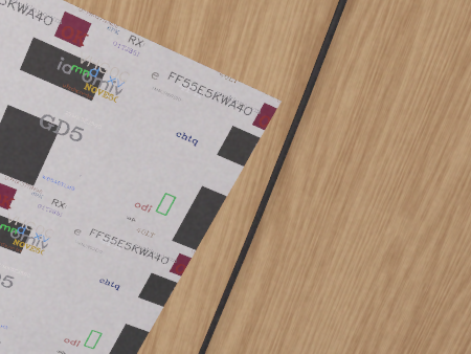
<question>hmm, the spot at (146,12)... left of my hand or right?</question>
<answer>Left</answer>
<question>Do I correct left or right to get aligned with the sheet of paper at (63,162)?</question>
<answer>Left</answer>
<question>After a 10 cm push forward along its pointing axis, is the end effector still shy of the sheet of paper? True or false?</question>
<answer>True</answer>
